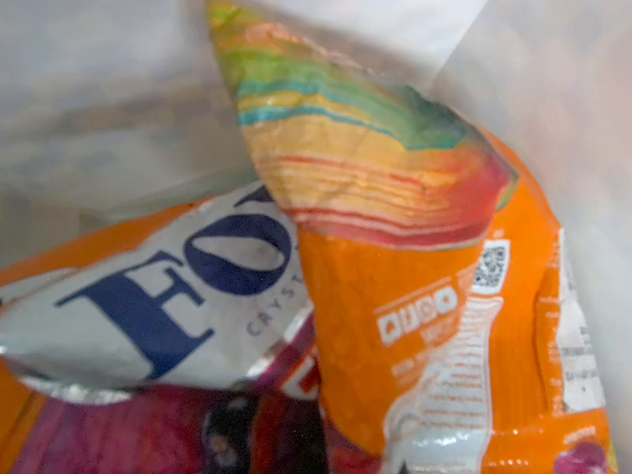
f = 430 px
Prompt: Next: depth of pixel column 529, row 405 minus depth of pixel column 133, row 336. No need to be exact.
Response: The extra depth of pixel column 529, row 405 over pixel column 133, row 336 is 2 centimetres.

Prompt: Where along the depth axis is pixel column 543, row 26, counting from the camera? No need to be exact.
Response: Relative to the camera, pixel column 543, row 26 sits at a depth of 9 centimetres.

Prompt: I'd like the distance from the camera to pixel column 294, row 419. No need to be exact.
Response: In camera coordinates, pixel column 294, row 419 has a depth of 9 centimetres.

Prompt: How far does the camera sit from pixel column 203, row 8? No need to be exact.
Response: In camera coordinates, pixel column 203, row 8 has a depth of 8 centimetres.

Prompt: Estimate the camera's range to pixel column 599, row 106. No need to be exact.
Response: Pixel column 599, row 106 lies at roughly 9 centimetres from the camera.

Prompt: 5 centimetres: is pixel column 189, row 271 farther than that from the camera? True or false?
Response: true

